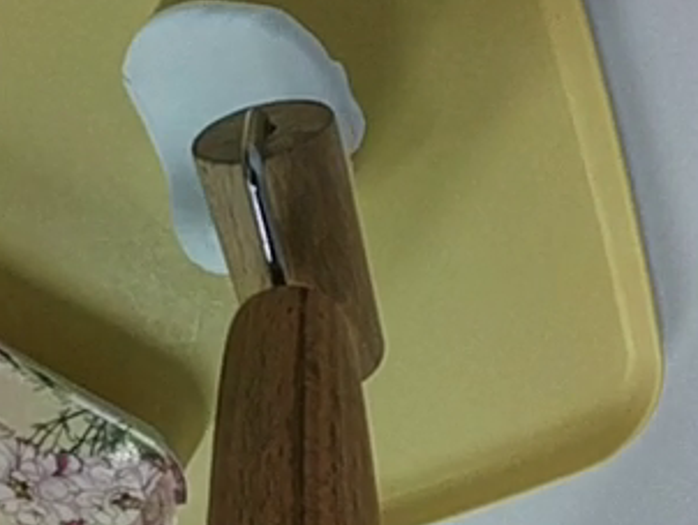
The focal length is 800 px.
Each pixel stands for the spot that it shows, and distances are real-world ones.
Q: What distance separates point column 79, row 114 from point column 52, row 119?
A: about 0.009 metres
Q: Could you figure out which of point column 449, row 371 and point column 285, row 454 is farther away?
A: point column 449, row 371
Q: how much deeper in the frame is point column 183, row 257 than point column 338, row 417
A: about 0.132 metres
Q: Could you check if point column 583, row 77 is closer to the camera than 0.5 metres?
A: yes
Q: Using depth, how far is point column 449, row 371 from point column 183, row 257?
A: about 0.095 metres
Q: Quick one: depth of point column 79, row 114?
A: about 0.228 metres
Q: Estimate, in the real 3D scene, the distance from point column 338, row 417 to point column 285, row 454.
A: about 0.012 metres
